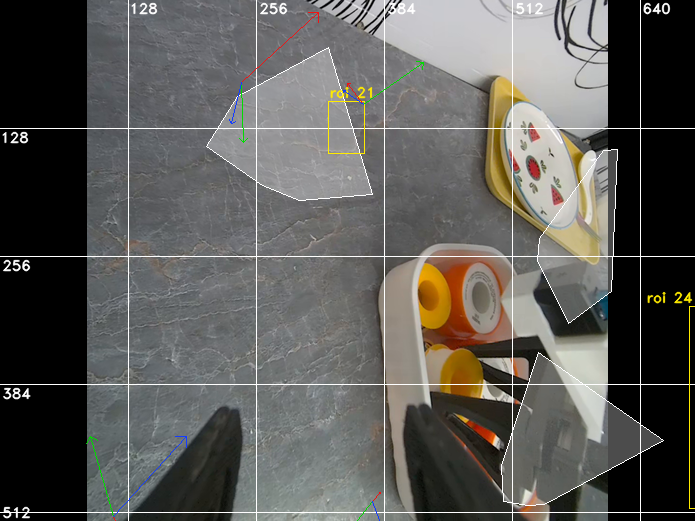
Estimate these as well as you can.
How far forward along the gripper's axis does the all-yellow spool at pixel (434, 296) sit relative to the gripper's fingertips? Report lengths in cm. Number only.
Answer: 19.4
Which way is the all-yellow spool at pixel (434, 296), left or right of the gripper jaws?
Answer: right
